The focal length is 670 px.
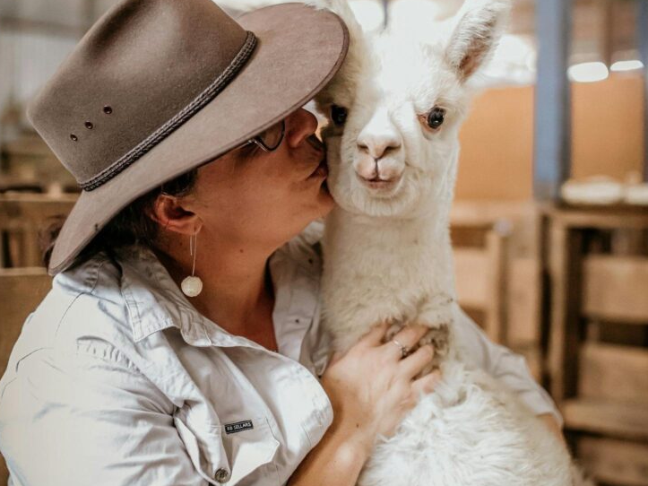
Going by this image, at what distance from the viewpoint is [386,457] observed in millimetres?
1193

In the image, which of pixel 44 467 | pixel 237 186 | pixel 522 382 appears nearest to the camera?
pixel 44 467

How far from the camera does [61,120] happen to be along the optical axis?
106 centimetres

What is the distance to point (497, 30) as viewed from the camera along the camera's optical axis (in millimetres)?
1264

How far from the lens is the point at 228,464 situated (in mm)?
1067

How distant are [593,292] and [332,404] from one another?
194 cm

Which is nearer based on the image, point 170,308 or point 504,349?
point 170,308

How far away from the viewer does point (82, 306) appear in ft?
3.57

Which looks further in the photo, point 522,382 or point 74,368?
point 522,382

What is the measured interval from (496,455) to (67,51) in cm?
492

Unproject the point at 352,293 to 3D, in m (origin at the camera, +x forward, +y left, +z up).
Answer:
(1.31, -0.06, -0.10)

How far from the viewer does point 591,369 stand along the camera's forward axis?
2.83 metres

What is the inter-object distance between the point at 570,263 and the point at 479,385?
1676 millimetres

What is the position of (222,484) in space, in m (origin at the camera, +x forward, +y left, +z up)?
(1.04, 0.16, -0.37)

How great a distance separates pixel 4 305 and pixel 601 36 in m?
7.42

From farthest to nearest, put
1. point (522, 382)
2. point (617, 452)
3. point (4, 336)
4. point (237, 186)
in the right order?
point (617, 452) → point (522, 382) → point (4, 336) → point (237, 186)

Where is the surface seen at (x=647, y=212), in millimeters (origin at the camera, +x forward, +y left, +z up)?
(2660, -1275, 122)

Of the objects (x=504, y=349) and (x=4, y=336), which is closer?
(x=4, y=336)

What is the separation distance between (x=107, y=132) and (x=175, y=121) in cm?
11

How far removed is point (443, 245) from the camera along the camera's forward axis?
1377 millimetres

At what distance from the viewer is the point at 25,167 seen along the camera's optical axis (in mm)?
4886

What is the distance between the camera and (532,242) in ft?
9.47

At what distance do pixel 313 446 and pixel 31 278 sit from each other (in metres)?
0.73
